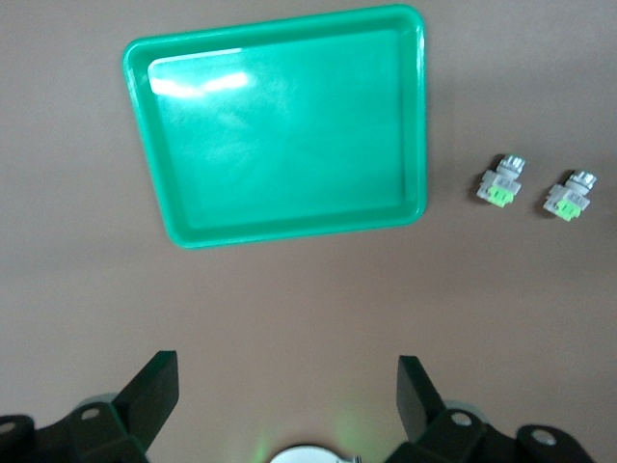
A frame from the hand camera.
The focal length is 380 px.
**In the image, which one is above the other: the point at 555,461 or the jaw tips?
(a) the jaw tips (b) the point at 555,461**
a

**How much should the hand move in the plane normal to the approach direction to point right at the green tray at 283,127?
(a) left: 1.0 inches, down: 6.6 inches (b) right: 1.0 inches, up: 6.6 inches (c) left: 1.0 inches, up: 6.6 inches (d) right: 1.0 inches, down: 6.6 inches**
c

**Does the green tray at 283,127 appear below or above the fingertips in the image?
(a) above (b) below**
a

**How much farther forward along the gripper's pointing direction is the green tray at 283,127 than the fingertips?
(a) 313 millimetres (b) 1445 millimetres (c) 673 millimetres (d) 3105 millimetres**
a

